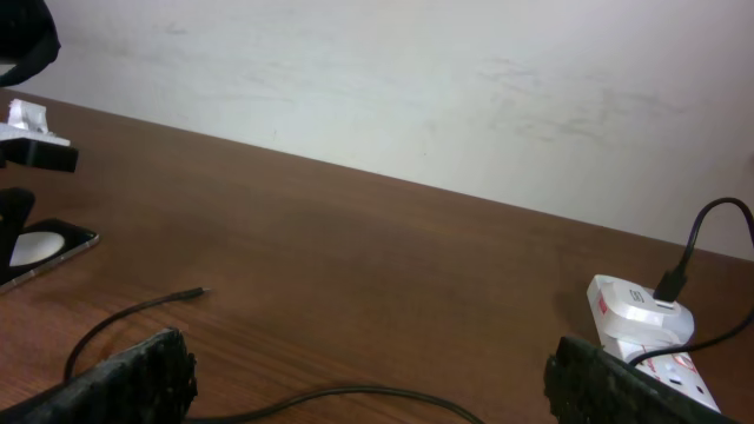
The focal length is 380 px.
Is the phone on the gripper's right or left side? Left.
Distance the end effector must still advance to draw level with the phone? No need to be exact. 0.27 meters.
